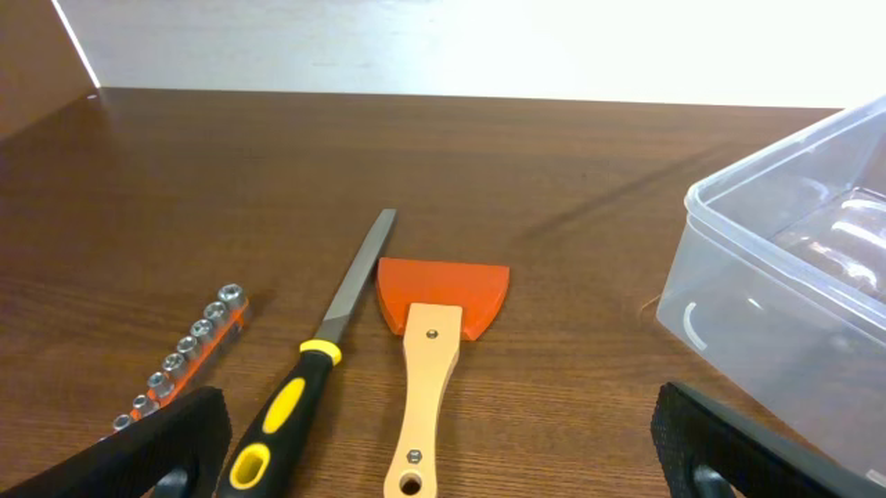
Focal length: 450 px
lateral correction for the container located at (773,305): Right.
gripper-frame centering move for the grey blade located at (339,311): Left 7 centimeters; down 10 centimeters.
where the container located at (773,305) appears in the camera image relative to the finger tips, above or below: Above.
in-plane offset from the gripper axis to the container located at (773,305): Right 17 centimeters; down 5 centimeters.
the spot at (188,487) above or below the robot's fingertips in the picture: Below.
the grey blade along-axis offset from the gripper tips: 18 centimeters.
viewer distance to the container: 22 centimeters.
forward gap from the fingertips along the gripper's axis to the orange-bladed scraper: 19 centimeters.
